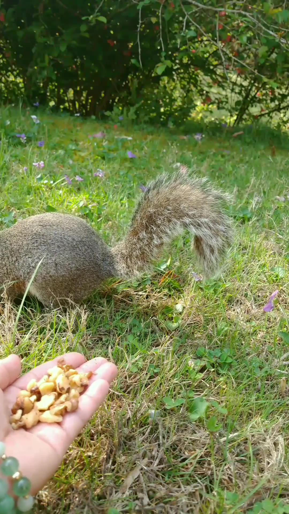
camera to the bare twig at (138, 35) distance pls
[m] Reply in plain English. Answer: From the viewpoint of this photo, the bare twig at (138, 35) is 2.16 metres away.
